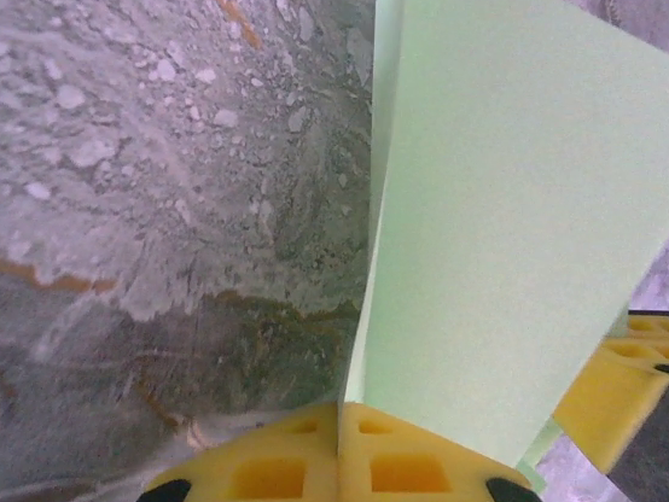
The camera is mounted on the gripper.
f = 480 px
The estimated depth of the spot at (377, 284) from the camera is 11.1 centimetres.
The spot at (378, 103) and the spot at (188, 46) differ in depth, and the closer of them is the spot at (188, 46).
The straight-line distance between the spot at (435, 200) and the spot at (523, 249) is 2.4 centimetres.
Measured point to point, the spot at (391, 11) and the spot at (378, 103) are 1.9 centimetres apart.
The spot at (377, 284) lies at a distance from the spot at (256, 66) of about 5.4 centimetres.
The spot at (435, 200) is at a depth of 10.6 centimetres.
